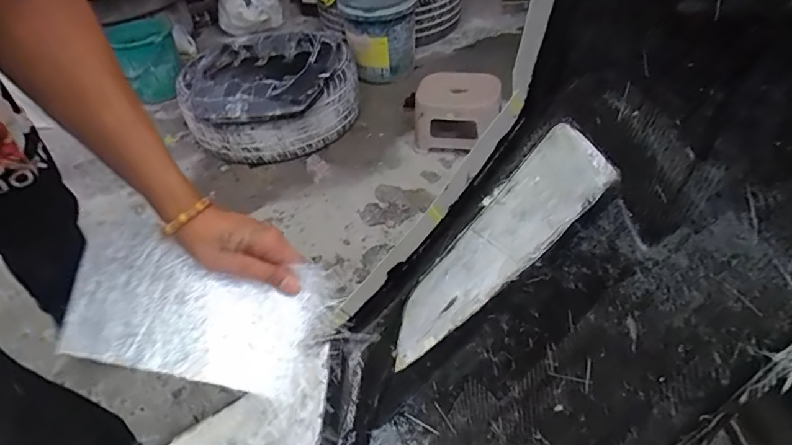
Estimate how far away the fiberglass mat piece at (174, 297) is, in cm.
47.9
